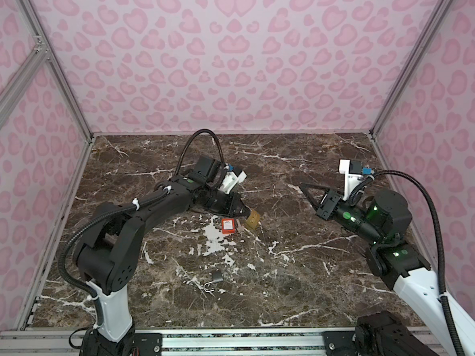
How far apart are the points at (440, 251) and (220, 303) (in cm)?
53.2
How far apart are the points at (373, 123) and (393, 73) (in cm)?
23.7
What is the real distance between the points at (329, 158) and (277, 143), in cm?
20.3
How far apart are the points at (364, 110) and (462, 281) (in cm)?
64.6
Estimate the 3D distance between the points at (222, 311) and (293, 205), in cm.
40.5
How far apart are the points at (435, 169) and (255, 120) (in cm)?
62.8
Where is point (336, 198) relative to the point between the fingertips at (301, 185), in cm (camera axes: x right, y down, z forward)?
4.6, 2.1, -9.5
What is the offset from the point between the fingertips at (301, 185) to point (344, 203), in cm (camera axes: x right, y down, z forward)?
7.0, 3.4, -7.8
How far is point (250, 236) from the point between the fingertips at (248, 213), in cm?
11.7
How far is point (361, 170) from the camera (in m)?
0.652
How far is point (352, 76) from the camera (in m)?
1.071
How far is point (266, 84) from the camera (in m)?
1.098
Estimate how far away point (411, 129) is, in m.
1.061
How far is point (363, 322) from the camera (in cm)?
68.1
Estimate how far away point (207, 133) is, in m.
0.815
